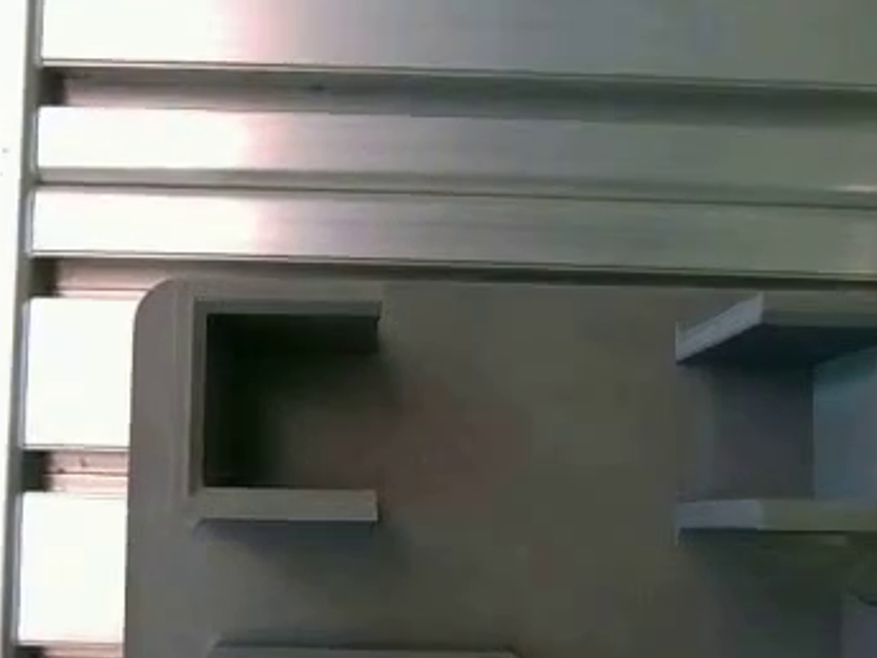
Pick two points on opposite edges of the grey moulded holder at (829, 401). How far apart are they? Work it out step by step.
Actual size ≈ 3.7 cm
Opposite edges: (820, 302), (820, 531)
Size in pixels = 531 − 302 = 229 px
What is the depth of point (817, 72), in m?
0.208
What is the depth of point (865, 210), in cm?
20.8
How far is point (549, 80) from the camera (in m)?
0.209
